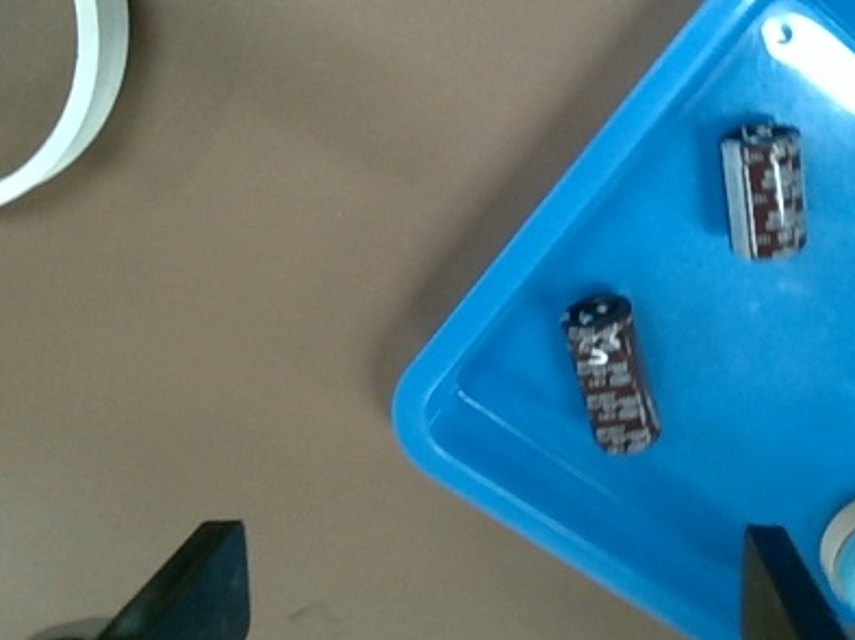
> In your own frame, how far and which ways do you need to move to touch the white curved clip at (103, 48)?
5.8 in left, 4.8 in up, 5.6 in forward
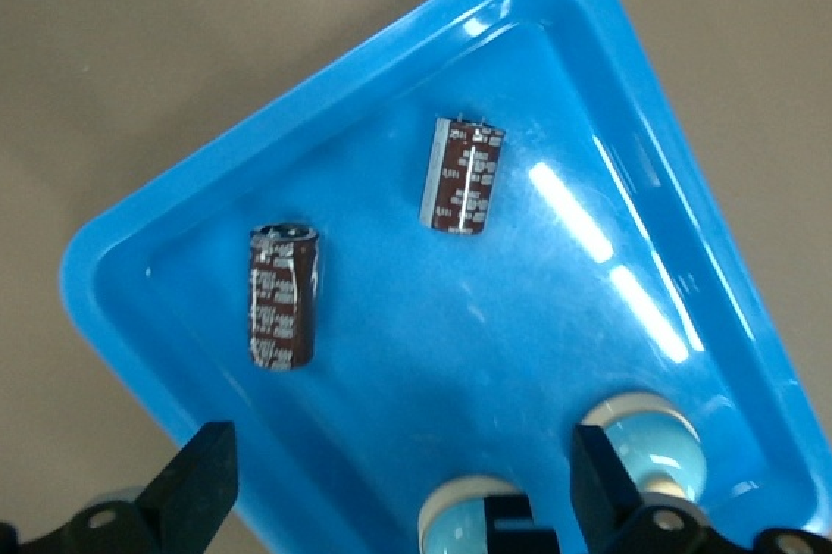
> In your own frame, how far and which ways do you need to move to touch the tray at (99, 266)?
5.3 in left, 1.7 in up, 3.1 in forward
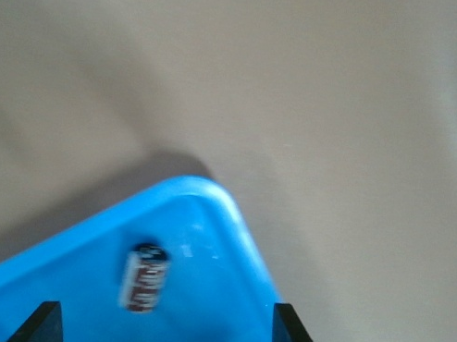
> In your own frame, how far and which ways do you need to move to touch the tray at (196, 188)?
0.6 in right, 2.1 in up, 3.3 in forward
